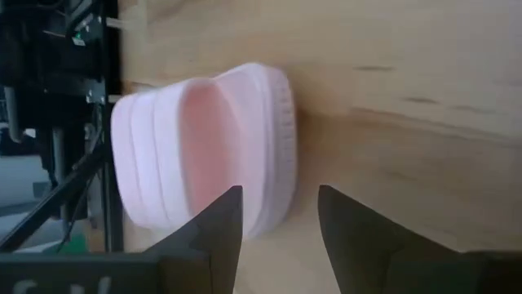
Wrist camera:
Along the approach direction, how far is the pale pink slide at <204, 130> past the fingertips? Answer in a sentence. Answer: Along the gripper's pointing direction, the pale pink slide at <204, 130> lies ahead of the fingertips by 1.5 in.
Do the fingers need to come up or go down in the wrist cam's view to aim at the pale pink slide at <204, 130>? Answer in a sentence. Answer: In the camera picture, the vertical way to aim at the pale pink slide at <204, 130> is up.
The pale pink slide at <204, 130>, left of the hand or right of it? Answer in a sentence. Answer: The pale pink slide at <204, 130> lies to the gripper's left.
